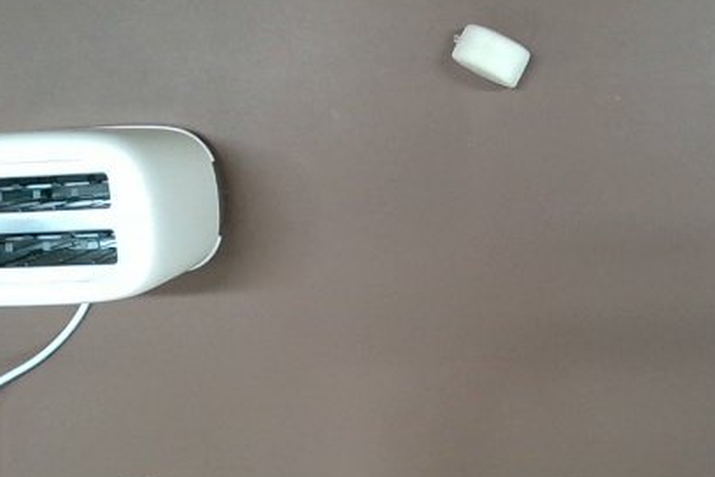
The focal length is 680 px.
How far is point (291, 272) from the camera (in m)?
0.660
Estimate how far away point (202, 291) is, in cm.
66.8
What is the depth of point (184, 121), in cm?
63.7
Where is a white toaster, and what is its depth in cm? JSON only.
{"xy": [48, 214], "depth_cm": 50.9}
